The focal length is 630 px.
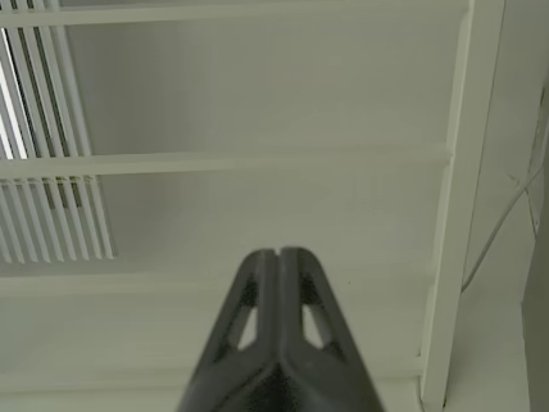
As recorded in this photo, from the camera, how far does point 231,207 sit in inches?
44.14

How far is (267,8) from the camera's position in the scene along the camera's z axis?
74.1 cm

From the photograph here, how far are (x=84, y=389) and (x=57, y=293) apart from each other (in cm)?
19.9

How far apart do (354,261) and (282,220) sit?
153 millimetres

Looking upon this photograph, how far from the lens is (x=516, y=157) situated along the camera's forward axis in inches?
41.82

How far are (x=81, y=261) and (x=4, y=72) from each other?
350mm

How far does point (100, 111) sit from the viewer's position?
1033 millimetres

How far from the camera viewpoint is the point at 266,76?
1.020m

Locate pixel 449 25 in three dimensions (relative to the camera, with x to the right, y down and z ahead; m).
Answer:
(0.267, -0.276, 0.969)

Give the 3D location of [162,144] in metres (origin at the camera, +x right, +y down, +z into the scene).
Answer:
(-0.190, -0.105, 1.069)

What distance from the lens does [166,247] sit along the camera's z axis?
3.720 ft

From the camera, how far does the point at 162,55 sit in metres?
0.995

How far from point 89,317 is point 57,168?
0.333 m

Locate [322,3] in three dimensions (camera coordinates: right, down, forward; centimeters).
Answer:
(5.6, -23.6, 73.6)

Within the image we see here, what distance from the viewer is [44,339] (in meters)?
1.117

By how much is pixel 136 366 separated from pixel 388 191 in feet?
1.759

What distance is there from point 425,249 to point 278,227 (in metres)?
0.267

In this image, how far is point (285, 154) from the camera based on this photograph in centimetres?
83.4
